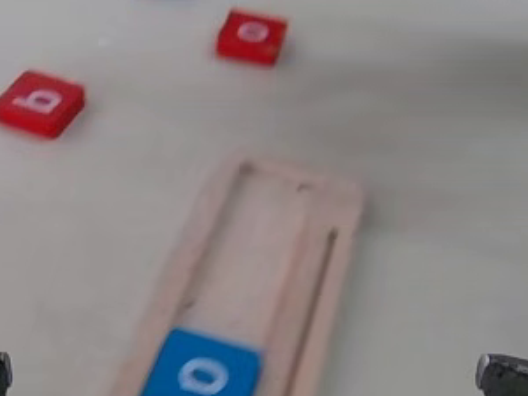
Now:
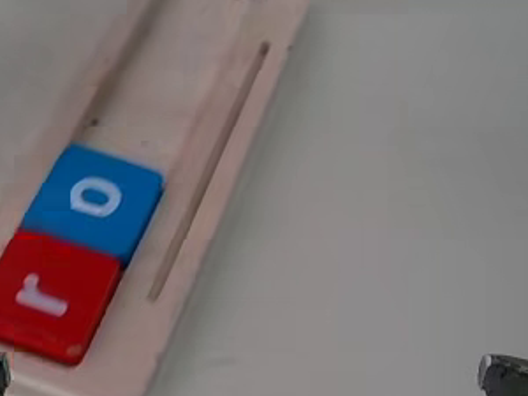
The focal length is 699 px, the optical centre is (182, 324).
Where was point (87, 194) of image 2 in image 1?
[196, 374]
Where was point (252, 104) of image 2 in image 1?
[328, 285]
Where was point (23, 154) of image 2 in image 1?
[131, 336]
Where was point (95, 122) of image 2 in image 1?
[192, 303]
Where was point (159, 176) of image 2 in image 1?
[256, 355]
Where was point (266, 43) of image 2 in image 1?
[334, 228]
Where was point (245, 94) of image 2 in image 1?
[321, 276]
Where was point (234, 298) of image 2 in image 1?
out of view
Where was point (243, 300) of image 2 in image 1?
out of view
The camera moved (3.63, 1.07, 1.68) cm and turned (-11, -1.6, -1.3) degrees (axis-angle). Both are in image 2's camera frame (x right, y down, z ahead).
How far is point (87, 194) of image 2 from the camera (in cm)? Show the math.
In image 1: (196, 374)
Lens distortion: small
With the camera's turn undone = (196, 374) rotated by (11, 1.6, 1.3) degrees = (216, 240)
Disparity in x = 216 - 87 = 129 px
Pixels from centre = 216 - 182 = 34 px
Depth = (focal length * move right - pixels from centre * move ahead) / disparity = (699 * 3.63 - 34 * 1.68) / 129 = (2537.37 - 57.12) / 129 = 2480.25 / 129 = 19.2 cm
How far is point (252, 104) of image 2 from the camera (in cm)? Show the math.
In image 1: (328, 285)
Lens distortion: small
With the camera's turn undone = (328, 285) rotated by (11, 1.6, 1.3) degrees = (356, 150)
Disparity in x = 356 - 252 = 104 px
Pixels from centre = 356 - 182 = 174 px
Depth = (focal length * move right - pixels from centre * move ahead) / disparity = (699 * 3.63 - 174 * 1.68) / 104 = (2537.37 - 292.32) / 104 = 2245.05 / 104 = 21.6 cm
